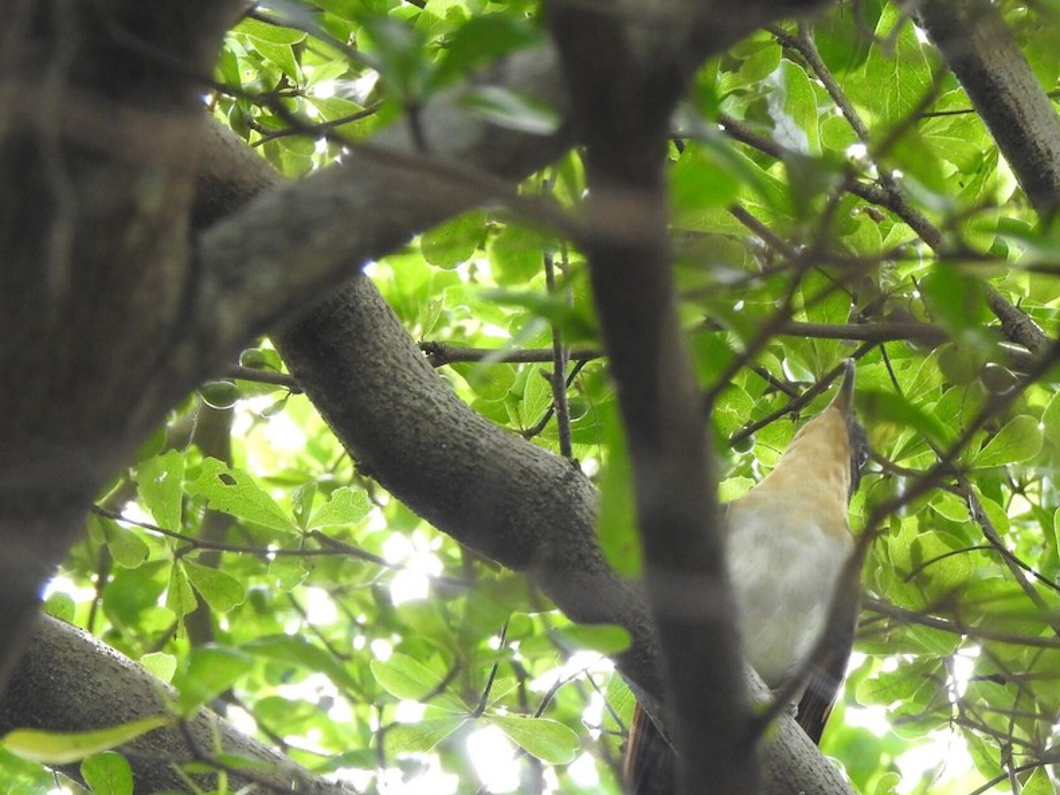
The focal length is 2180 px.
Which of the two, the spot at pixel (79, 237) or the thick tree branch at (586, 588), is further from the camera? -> the thick tree branch at (586, 588)
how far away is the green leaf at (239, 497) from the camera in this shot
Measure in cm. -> about 103 centimetres
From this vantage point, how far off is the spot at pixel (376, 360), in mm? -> about 950 millimetres
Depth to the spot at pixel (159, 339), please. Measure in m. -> about 0.65 metres
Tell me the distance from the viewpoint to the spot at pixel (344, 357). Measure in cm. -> about 94 centimetres
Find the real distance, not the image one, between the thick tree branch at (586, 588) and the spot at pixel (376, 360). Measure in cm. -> about 13 centimetres
